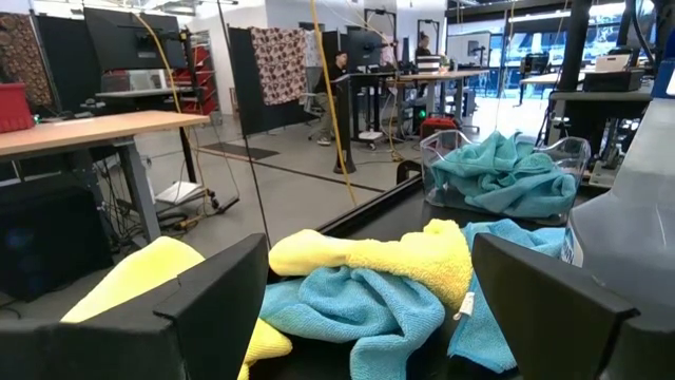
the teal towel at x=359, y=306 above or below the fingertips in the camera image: Below.
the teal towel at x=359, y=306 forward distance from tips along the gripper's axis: 6.0 inches.
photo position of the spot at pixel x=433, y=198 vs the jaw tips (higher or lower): Higher.
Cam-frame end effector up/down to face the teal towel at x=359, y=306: Down.
